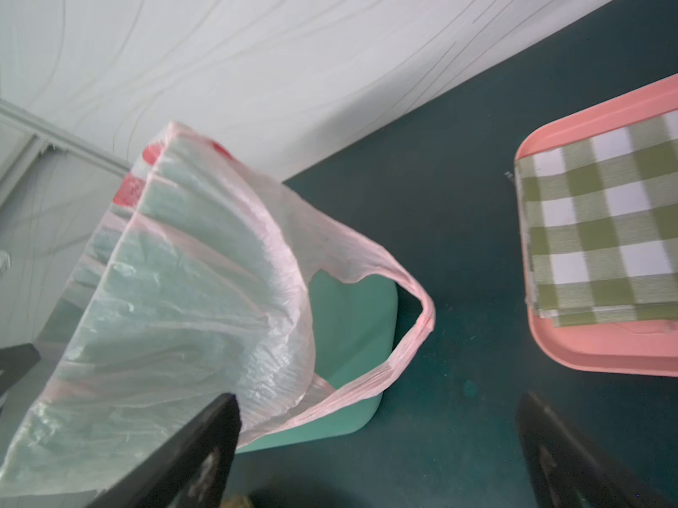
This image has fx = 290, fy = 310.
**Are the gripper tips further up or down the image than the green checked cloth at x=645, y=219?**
Down

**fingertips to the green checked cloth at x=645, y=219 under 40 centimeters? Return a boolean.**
True

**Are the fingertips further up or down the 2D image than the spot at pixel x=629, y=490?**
Up

